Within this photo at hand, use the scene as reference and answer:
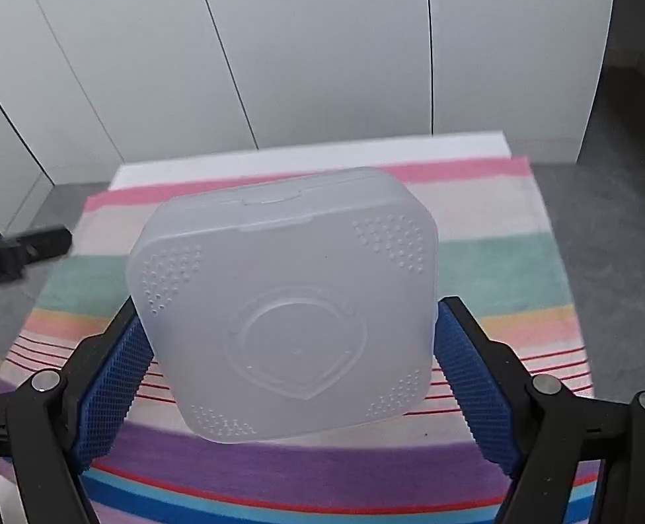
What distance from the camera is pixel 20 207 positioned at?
1.159m

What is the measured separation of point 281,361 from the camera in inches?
4.57

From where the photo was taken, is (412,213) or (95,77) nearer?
(412,213)

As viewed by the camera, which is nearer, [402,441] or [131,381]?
[131,381]

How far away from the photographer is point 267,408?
0.124 m

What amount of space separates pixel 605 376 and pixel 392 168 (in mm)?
654

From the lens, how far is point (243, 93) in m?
0.913

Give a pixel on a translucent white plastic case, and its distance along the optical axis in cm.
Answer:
[283,304], 10.7 cm

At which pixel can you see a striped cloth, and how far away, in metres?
[291,472], 0.293 metres

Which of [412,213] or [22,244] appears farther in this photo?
[22,244]

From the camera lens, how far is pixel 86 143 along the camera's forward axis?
1.106 m

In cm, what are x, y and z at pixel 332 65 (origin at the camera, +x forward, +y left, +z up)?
(82.8, -2.6, 43.1)

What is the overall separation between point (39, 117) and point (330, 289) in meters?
1.372

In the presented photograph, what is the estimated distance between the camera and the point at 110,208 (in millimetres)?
498

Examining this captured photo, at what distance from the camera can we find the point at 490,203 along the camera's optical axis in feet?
1.330

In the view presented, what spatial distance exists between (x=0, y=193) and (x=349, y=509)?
55.70 inches

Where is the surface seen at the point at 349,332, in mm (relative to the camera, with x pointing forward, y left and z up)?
(115, -8, -20)

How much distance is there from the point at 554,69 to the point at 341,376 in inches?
37.32

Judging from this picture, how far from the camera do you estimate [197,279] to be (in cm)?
10.1
